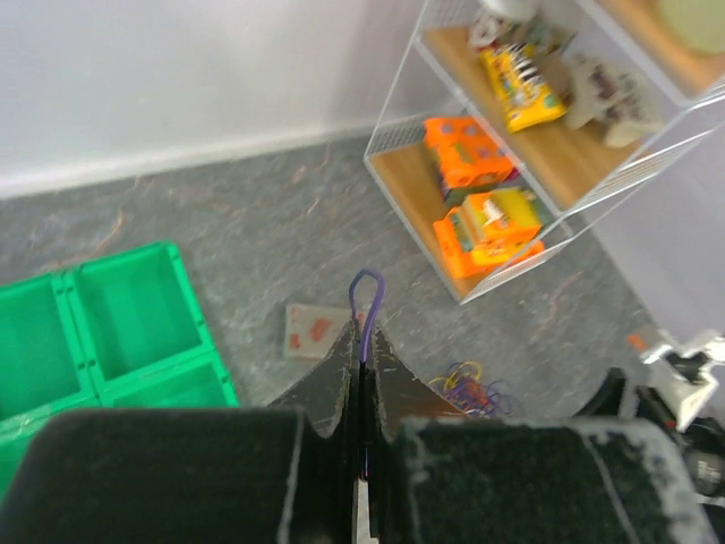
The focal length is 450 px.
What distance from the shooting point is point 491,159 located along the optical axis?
67.4 centimetres

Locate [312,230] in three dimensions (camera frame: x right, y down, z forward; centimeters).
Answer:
(-8.7, -6.4, 67.6)

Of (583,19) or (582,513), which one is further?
(583,19)

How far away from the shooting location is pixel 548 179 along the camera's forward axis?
48.6 centimetres

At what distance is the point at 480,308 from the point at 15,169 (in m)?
0.68

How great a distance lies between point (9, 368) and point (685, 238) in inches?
38.14

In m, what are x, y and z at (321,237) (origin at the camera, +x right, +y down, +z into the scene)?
(-0.073, -0.054, 0.675)

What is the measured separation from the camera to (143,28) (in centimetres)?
50.2

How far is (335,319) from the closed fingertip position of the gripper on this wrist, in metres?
0.45

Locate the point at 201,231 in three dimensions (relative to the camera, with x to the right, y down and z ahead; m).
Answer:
(-0.240, -0.059, 0.630)

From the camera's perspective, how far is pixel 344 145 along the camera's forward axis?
2.524 ft

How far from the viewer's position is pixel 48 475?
0.101ft

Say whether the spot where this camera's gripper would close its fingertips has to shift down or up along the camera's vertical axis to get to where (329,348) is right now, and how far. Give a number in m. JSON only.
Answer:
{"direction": "down", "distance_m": 0.077}

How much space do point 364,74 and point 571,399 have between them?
59.6 cm

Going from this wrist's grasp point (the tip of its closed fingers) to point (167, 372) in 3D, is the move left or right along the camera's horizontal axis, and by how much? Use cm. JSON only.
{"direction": "left", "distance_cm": 21.0}

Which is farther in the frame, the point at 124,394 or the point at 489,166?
the point at 489,166

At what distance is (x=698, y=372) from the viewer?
1.100 feet

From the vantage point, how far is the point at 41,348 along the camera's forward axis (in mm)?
510

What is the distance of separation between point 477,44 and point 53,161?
0.58m

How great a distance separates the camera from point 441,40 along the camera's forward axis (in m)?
0.56

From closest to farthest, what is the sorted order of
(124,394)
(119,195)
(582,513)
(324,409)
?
(582,513) → (324,409) → (124,394) → (119,195)

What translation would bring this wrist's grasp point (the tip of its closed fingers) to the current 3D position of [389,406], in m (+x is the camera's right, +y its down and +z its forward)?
(0.006, 0.004, -0.071)

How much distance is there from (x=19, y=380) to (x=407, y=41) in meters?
0.69

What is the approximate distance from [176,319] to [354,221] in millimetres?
297

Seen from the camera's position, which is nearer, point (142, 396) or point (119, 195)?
point (142, 396)

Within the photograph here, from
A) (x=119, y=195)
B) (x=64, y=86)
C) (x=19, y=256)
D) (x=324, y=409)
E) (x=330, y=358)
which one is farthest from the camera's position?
(x=119, y=195)

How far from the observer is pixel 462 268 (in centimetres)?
68.7
